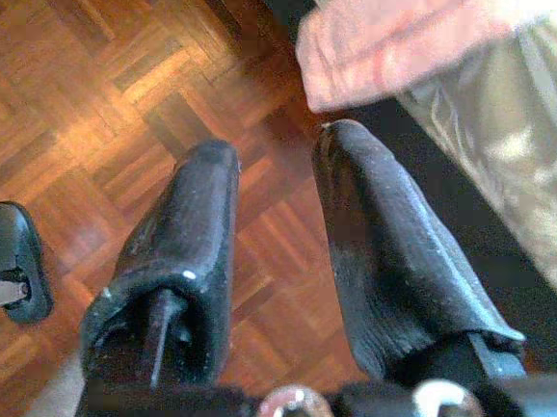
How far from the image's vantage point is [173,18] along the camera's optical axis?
2.167ft

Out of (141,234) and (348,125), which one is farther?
(348,125)

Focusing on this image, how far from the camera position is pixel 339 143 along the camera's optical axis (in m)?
0.08

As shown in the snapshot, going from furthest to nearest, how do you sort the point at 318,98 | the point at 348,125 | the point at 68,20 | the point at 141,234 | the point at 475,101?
1. the point at 68,20
2. the point at 318,98
3. the point at 475,101
4. the point at 348,125
5. the point at 141,234

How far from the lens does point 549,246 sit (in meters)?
0.47

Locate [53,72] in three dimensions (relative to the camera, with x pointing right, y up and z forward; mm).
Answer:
(-381, 230, 639)

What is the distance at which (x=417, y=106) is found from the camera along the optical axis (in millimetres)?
469

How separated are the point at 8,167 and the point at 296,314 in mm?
568

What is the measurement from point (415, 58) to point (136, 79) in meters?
0.49

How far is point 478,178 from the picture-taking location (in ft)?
1.55

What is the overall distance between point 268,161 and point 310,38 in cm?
28.0

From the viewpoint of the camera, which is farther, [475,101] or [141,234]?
[475,101]

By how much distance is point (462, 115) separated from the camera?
0.42m

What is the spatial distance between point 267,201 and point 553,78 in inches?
18.50

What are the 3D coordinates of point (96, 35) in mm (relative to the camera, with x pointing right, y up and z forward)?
(-310, 295, 645)

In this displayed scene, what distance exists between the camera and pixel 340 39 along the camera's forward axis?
0.41 m

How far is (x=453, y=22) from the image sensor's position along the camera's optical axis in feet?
1.07

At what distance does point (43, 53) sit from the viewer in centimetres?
63.5

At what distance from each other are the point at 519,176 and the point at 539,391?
437 millimetres

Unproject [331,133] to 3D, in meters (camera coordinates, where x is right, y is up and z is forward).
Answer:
(0.012, 0.017, 0.087)

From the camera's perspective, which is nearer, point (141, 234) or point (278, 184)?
point (141, 234)

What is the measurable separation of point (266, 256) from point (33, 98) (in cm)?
48.5

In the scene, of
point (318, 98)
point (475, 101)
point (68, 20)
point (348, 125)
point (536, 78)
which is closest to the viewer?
point (348, 125)
